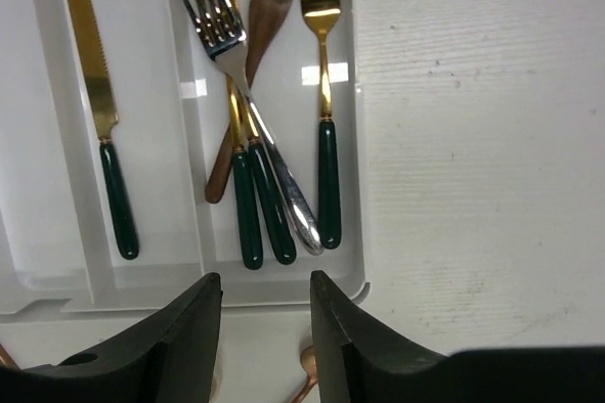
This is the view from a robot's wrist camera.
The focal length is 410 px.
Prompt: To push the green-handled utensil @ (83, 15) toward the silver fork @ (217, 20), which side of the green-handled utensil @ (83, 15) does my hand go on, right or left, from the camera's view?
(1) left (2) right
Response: 1

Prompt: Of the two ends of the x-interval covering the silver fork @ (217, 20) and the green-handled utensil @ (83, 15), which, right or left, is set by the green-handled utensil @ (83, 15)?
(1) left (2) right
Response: 1

